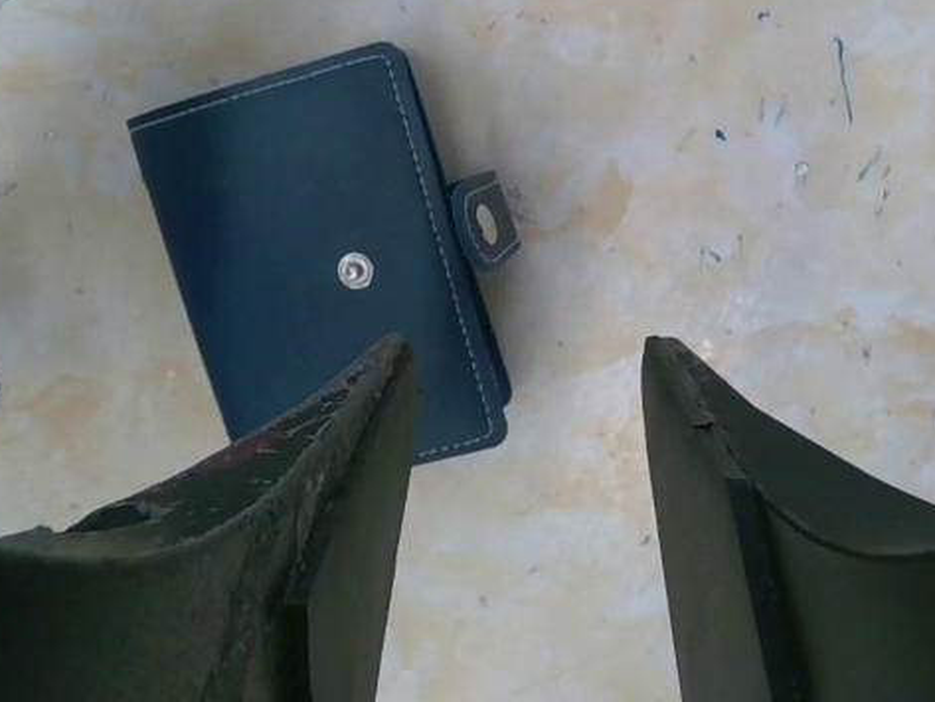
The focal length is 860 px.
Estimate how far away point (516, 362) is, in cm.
24.3
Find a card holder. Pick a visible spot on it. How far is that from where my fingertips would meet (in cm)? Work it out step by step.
Where the fingertips would meet: pixel (533, 351), depth ≈ 14.9 cm
Card holder: pixel (331, 248), depth ≈ 21.2 cm
Forward = object depth - fingertip depth = 21.2 - 14.9 = 6.3 cm
Right of the fingertips ≈ -5.2 cm
Down from the fingertips ≈ -1.7 cm
Total distance = √(forward² + right² + down²) = √(6.3² + (-5.2)² + (-1.7)²) = 8.3 cm
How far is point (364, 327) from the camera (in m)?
0.213
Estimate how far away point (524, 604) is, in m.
0.248
